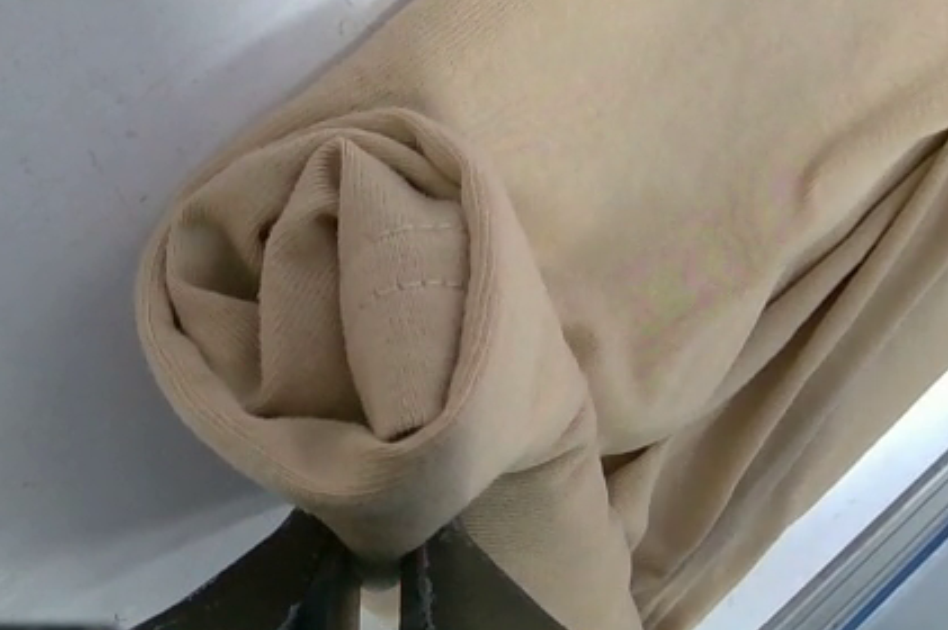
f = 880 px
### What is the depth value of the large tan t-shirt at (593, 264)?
16 centimeters

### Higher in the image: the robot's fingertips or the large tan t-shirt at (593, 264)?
The large tan t-shirt at (593, 264)

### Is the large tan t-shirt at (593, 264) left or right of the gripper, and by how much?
Right: 4 centimeters

